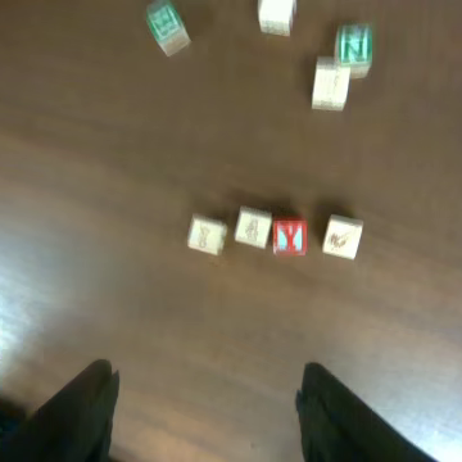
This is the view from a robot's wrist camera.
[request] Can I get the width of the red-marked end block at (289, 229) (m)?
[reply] ~0.031 m
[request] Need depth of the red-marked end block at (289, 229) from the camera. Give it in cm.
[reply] ~38.6 cm
